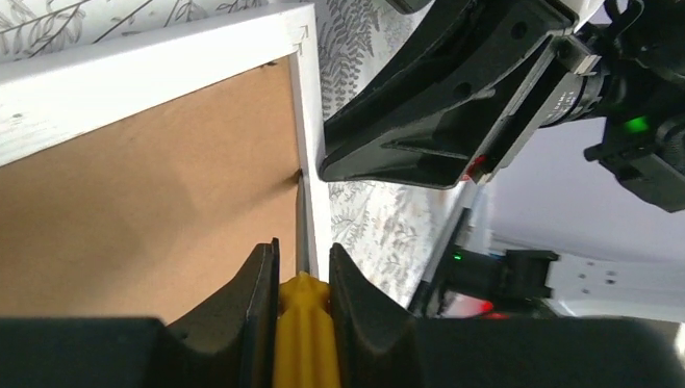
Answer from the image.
1. Between pixel <636, 298> and pixel <492, 55>, which is nearer the lens?
pixel <492, 55>
2. Compared to pixel <384, 300>, how much farther from the lens is pixel <485, 31>? Measure in cm. A rough figure will do.
12 centimeters
3. Please report the distance between the lens and pixel <68, 146>. Measure in cm. A rough figure will do.
11 centimeters
4. Which sits in front relative to the camera, pixel <510, 115> or pixel <277, 322>?
pixel <277, 322>
5. Straight-line distance, pixel <636, 298> to pixel <277, 322>? Measure in cm. A rough figure will do.
51 centimeters
6. Quick check: how far is pixel <510, 115> from pixel <485, 31>? Measure in cm. A rough figure will do.
4 centimeters
